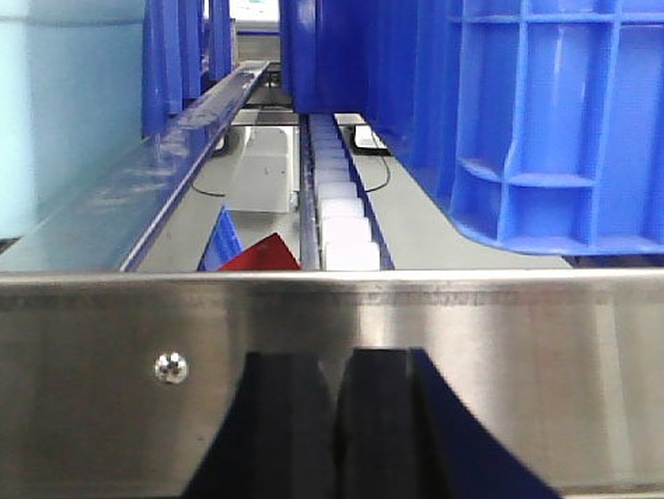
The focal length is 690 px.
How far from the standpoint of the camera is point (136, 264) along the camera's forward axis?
0.695 feet

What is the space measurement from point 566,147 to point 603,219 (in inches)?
1.20

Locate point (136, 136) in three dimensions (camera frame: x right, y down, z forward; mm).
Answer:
(-127, -74, 452)

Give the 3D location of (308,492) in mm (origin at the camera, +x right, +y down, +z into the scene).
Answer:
(-3, 27, 78)

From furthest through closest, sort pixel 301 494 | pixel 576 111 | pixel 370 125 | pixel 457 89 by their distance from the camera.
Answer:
pixel 370 125 > pixel 457 89 > pixel 576 111 > pixel 301 494

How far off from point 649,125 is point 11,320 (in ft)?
0.697

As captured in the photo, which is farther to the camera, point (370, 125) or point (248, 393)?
point (370, 125)

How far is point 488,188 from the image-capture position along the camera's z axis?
0.853ft

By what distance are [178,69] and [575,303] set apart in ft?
1.343

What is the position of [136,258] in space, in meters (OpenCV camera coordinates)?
(-0.060, 0.003, 0.215)

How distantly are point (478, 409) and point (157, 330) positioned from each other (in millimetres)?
91

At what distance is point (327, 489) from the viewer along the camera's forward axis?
0.080 m

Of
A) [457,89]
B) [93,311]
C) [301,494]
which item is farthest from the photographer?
[457,89]

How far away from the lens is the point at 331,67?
0.652 m

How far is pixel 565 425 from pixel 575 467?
13mm

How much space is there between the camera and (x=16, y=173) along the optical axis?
0.886 ft

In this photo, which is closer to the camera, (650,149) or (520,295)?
(520,295)

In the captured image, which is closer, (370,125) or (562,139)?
(562,139)

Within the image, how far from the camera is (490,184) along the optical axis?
0.259 m

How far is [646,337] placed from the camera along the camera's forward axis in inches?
7.83

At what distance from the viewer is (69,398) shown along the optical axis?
7.46 inches

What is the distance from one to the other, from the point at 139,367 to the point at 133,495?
0.036 metres

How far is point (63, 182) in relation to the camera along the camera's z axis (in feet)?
1.028
